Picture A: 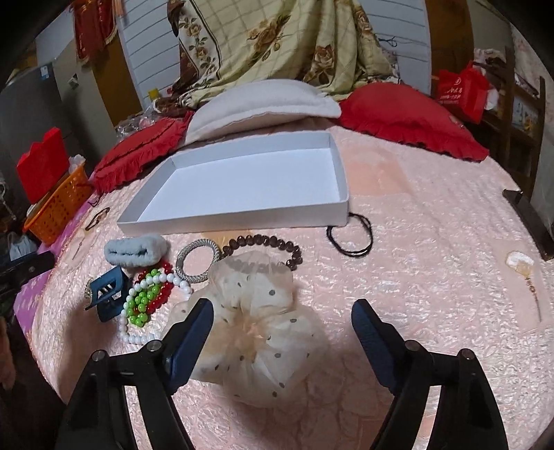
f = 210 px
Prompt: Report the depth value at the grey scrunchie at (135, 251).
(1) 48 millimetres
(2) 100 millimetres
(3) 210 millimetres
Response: (3) 210 millimetres

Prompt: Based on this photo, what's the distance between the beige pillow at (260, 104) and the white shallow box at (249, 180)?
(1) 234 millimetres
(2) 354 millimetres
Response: (1) 234 millimetres

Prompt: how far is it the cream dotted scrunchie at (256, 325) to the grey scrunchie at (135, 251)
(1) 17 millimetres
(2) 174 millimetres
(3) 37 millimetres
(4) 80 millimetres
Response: (2) 174 millimetres

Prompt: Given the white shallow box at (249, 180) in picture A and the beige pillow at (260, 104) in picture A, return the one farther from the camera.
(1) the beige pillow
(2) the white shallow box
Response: (1) the beige pillow

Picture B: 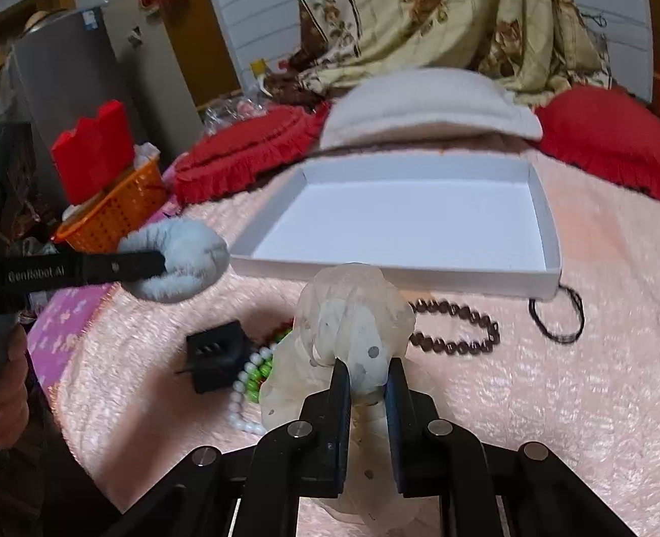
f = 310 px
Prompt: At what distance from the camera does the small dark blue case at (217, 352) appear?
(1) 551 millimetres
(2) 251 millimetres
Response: (2) 251 millimetres

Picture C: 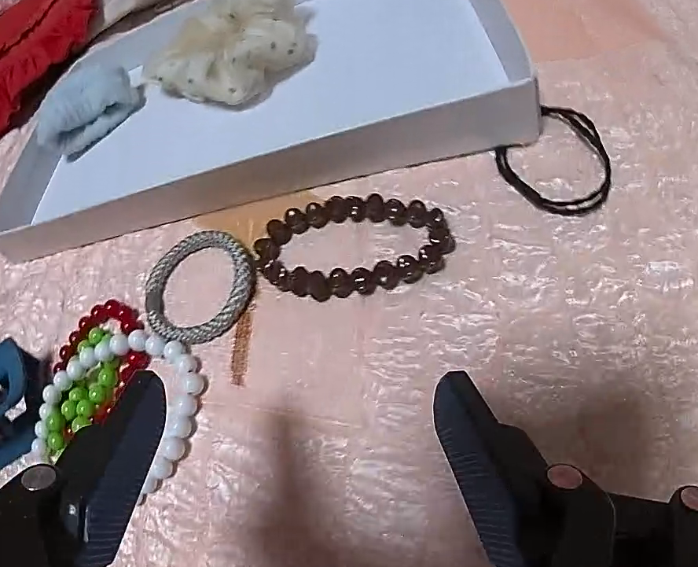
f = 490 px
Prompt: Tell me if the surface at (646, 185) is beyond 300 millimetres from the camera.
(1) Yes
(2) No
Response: (2) No

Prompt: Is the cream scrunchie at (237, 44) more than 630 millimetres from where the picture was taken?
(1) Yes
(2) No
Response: (2) No

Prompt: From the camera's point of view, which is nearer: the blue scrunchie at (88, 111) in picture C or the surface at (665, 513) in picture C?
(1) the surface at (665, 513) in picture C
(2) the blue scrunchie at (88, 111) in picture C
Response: (1) the surface at (665, 513) in picture C

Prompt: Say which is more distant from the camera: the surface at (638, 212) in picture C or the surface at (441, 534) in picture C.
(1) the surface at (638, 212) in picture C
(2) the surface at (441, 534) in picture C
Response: (1) the surface at (638, 212) in picture C

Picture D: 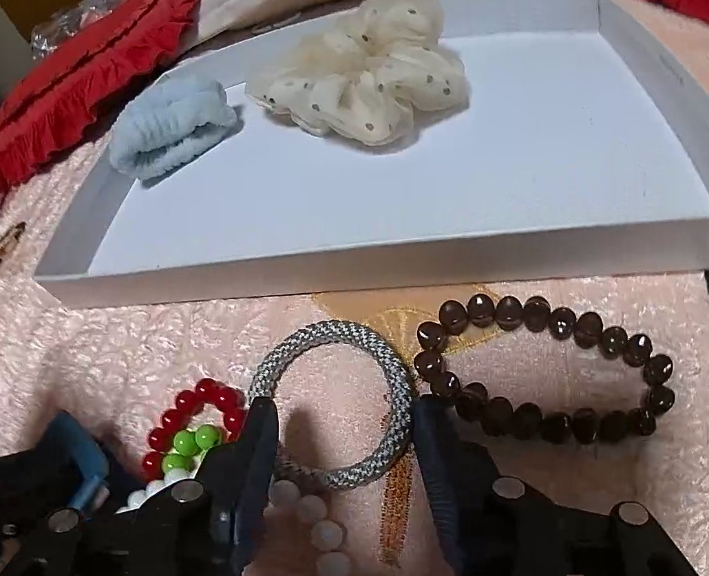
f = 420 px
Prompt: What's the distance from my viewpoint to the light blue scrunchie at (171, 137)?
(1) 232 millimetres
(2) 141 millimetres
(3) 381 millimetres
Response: (1) 232 millimetres

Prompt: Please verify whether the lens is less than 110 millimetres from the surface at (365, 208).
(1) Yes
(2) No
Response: (2) No

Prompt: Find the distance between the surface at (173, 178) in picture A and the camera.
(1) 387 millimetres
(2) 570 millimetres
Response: (1) 387 millimetres

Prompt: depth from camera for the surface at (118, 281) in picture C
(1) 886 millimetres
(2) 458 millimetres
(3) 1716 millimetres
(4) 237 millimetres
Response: (4) 237 millimetres

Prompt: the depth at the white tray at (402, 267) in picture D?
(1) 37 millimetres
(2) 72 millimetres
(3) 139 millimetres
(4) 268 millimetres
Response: (3) 139 millimetres

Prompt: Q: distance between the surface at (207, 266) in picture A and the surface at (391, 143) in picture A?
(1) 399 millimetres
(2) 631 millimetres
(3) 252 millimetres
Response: (1) 399 millimetres

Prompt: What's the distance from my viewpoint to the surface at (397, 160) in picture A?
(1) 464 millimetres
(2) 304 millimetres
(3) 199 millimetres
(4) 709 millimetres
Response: (2) 304 millimetres

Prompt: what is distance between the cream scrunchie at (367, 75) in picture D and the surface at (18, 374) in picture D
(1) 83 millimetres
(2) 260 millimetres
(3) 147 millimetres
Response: (2) 260 millimetres

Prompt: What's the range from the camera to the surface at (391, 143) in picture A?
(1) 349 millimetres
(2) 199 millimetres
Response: (1) 349 millimetres

